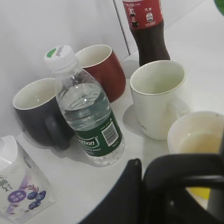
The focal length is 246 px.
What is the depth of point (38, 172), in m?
0.313
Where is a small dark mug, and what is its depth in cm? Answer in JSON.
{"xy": [37, 112], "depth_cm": 35.2}
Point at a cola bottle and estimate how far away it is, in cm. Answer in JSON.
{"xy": [147, 27], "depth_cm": 40.6}
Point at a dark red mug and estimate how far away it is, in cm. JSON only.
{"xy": [102, 67], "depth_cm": 42.2}
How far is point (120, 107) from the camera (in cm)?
44.6
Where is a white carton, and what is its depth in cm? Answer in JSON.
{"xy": [6, 177], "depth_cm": 27.0}
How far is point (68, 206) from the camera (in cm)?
31.8
